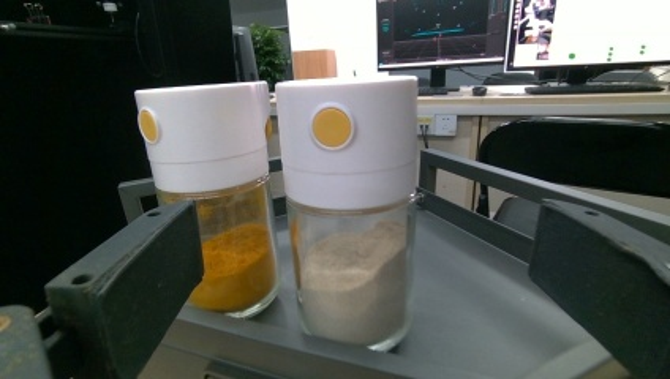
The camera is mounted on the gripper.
- Tell me the distance from the viewpoint to the orange-powder jar near x=214, y=196.
1) 11.5 cm
2) 18.0 cm
- 2) 18.0 cm
- Identify the one closer to the camera: the surface at x=405, y=237 or the surface at x=552, y=193.
1) the surface at x=405, y=237
2) the surface at x=552, y=193
- 1) the surface at x=405, y=237
- Can you tell how far the surface at x=234, y=204 is from the camera?
1) 27.1 cm
2) 18.7 cm
3) 39.2 cm
- 2) 18.7 cm
- what's the gap in depth from the surface at x=176, y=106 to the surface at x=500, y=307
1) 18.2 cm
2) 12.2 cm
3) 5.4 cm
4) 8.1 cm
- 3) 5.4 cm
- Find the distance between the pale-powder jar near x=353, y=213 and the camera.
1) 25.5 cm
2) 15.0 cm
- 2) 15.0 cm
